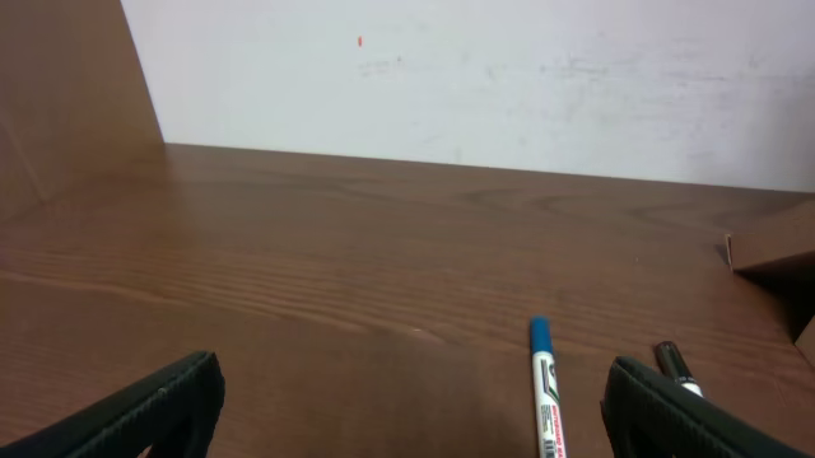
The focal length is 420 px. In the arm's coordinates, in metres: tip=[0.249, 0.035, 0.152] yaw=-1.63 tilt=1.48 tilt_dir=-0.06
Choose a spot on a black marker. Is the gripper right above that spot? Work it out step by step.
Black marker: pixel (669, 356)
Where the gripper would land: below the image
Error right in the image ~ 0.191 m
Error up in the image ~ 0.144 m
Image right, in the arm's axes = (cos(yaw), sin(yaw)) = (cos(-1.63), sin(-1.63)) = (-0.059, -0.998)
Image up, in the arm's axes = (-sin(yaw), cos(yaw)) = (0.998, -0.059)
Move = error right * image right + error up * image up = 0.191 * (-0.059, -0.998) + 0.144 * (0.998, -0.059) = (0.132, -0.199) m
Target = tip + move = (0.249, 0.035) + (0.132, -0.199) = (0.381, -0.164) m
Length of the move = sqrt(0.132**2 + (-0.199)**2) = 0.239 m
Lined up (within 0.02 m)? 0.239 >= 0.02, so no
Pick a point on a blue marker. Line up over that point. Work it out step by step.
Blue marker: pixel (548, 398)
Where the gripper would land: below the image
Error right in the image ~ 0.090 m
Error up in the image ~ 0.104 m
Image right, in the arm's axes = (cos(yaw), sin(yaw)) = (cos(-1.63), sin(-1.63)) = (-0.059, -0.998)
Image up, in the arm's axes = (-sin(yaw), cos(yaw)) = (0.998, -0.059)
Move = error right * image right + error up * image up = 0.090 * (-0.059, -0.998) + 0.104 * (0.998, -0.059) = (0.098, -0.096) m
Target = tip + move = (0.249, 0.035) + (0.098, -0.096) = (0.347, -0.061) m
Length of the move = sqrt(0.098**2 + (-0.096)**2) = 0.137 m
Already lined up (within 0.02 m)? 0.137 >= 0.02, so no
